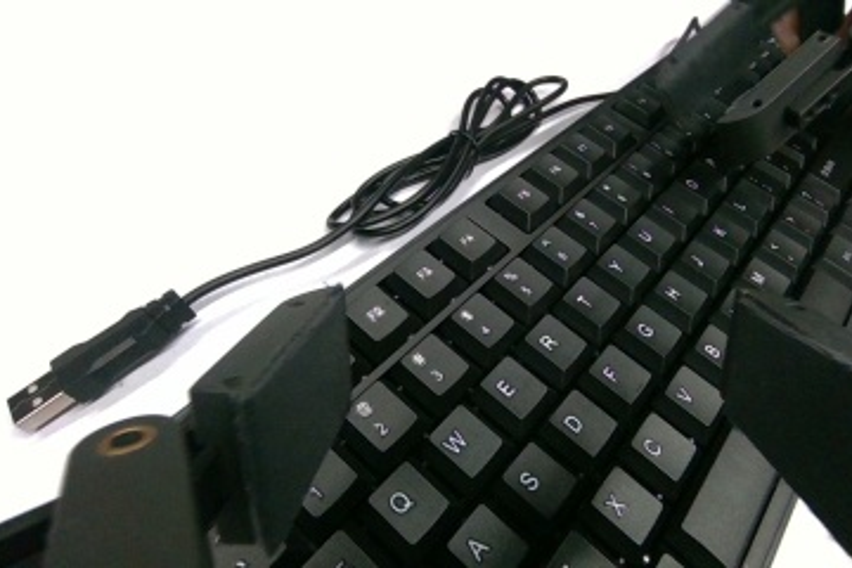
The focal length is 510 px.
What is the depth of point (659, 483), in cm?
12.5
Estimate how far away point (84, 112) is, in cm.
19.9
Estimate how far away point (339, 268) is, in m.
0.171
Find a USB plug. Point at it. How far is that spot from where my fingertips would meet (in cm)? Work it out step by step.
Where the fingertips would meet: pixel (539, 313), depth ≈ 11.2 cm
USB plug: pixel (88, 368), depth ≈ 13.1 cm
Forward = object depth - fingertip depth = 13.1 - 11.2 = 1.9 cm
Right of the fingertips ≈ -11.4 cm
Down from the fingertips ≈ 1.5 cm
Straight-line distance = √(forward² + right² + down²) = √(1.9² + (-11.4)² + 1.5²) = 11.7 cm
